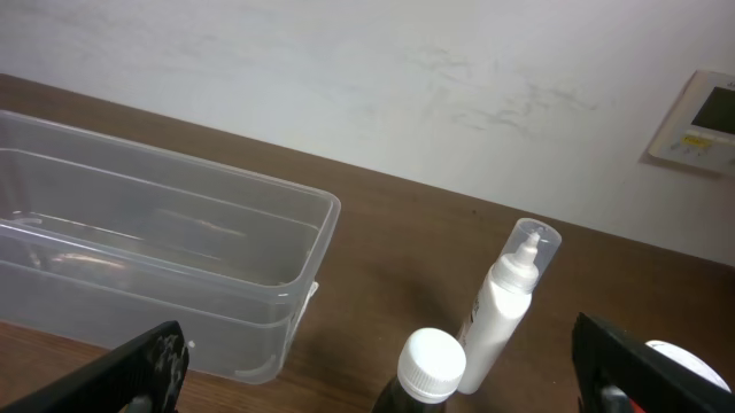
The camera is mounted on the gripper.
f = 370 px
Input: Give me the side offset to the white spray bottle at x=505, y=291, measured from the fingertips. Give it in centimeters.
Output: Right: 9.2 centimetres
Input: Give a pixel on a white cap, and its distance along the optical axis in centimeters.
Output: x=425, y=373, 16.2 centimetres
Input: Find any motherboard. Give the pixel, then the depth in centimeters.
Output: Not visible
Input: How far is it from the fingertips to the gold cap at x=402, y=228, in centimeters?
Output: Not visible
